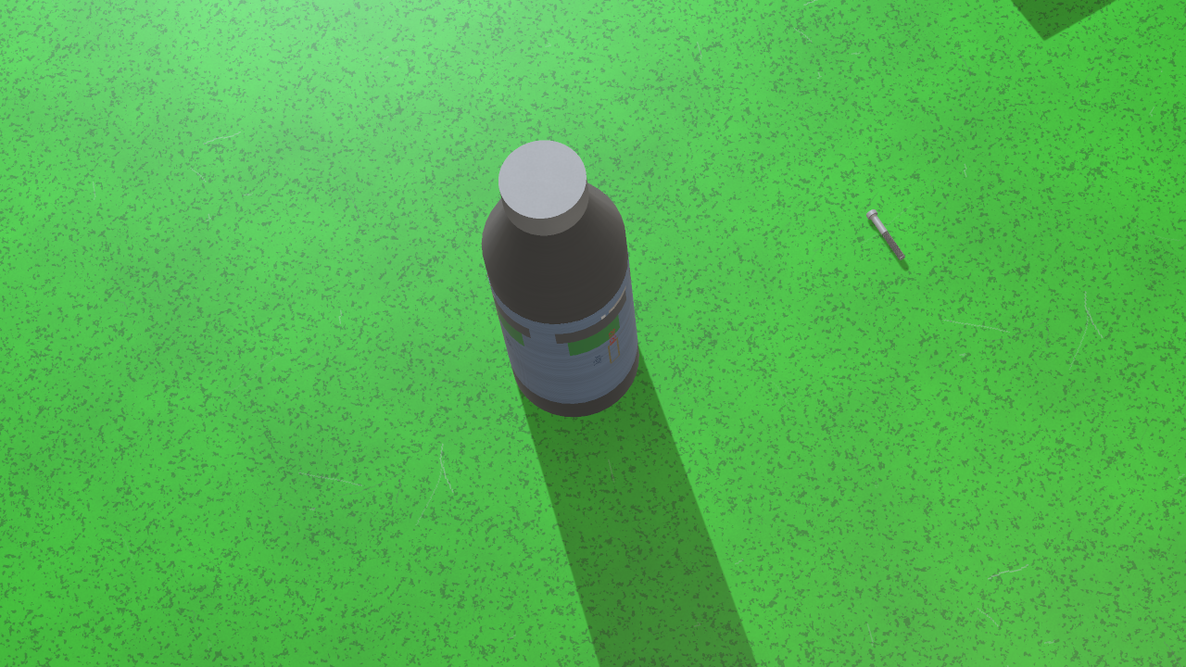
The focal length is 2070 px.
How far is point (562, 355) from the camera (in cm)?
77.3
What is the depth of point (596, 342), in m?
0.771
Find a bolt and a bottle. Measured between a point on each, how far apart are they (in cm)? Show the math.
Bolt: pixel (885, 233), depth: about 85.2 cm
Bottle: pixel (561, 283), depth: about 72.6 cm
Gap across the image: about 13.4 cm
Depth gap = 85.2 - 72.6 = 12.6 cm
Straight-line distance = sqrt(gap across the image^2 + depth gap^2) = sqrt(13.4^2 + 12.6^2) = 18.4 cm
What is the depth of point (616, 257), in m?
0.735
